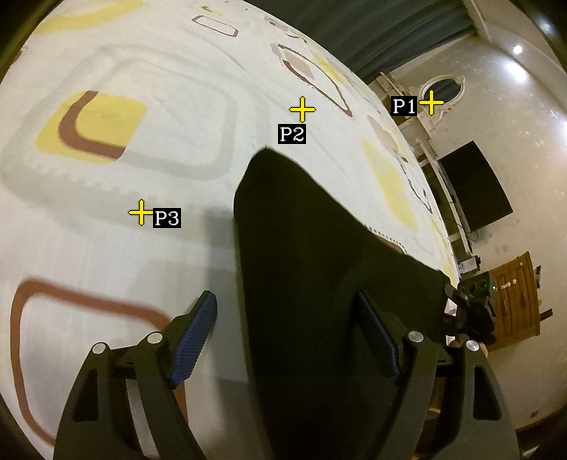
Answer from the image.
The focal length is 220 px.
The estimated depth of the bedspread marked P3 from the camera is 106 millimetres.
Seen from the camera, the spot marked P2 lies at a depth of 291 millimetres.
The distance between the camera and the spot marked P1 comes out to 1995 millimetres.
